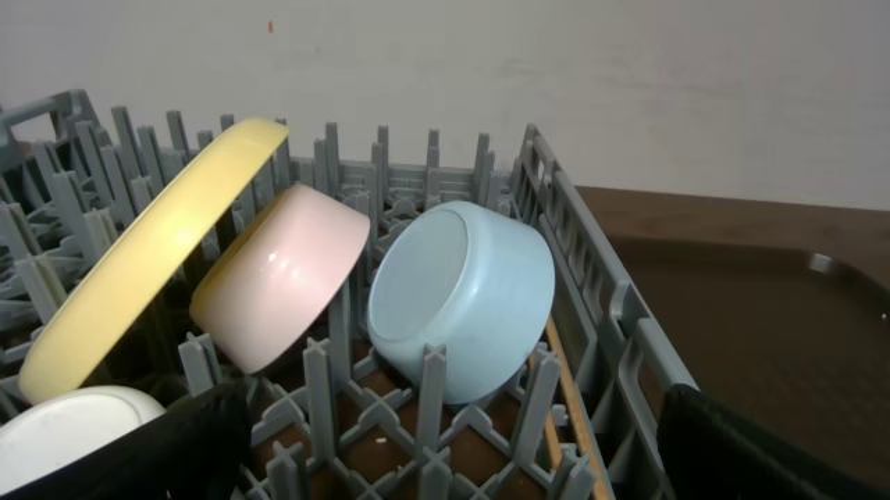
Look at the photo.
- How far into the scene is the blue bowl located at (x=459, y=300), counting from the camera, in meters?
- 0.217m
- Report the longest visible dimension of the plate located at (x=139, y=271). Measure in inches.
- 5.9in
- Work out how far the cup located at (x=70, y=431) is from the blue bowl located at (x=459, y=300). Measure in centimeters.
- 15.0cm
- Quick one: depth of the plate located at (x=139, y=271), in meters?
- 0.165m
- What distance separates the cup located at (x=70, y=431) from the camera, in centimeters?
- 14.1cm
